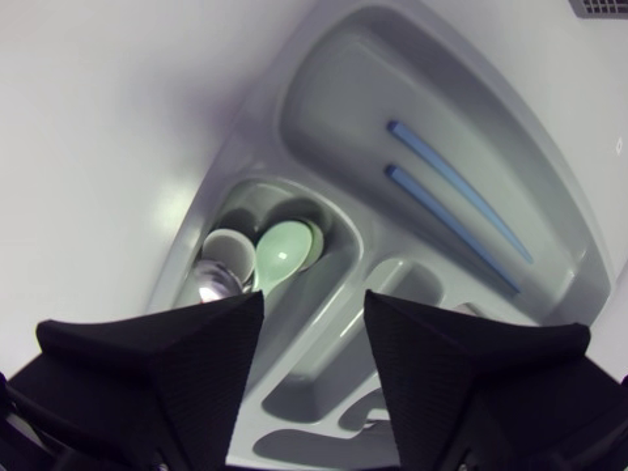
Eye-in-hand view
What distance separates the spoons at pixel (264, 255) from the camera? Measure in cm. Just the number. Answer: 14.3
Which of the spot at pixel (241, 394) and the spot at pixel (285, 327) is at the front, depth-wise? Answer: spot at pixel (241, 394)
From this vantage point, how far off is the spot at pixel (203, 153)? Measure in cm. Just the number. Answer: 12.9
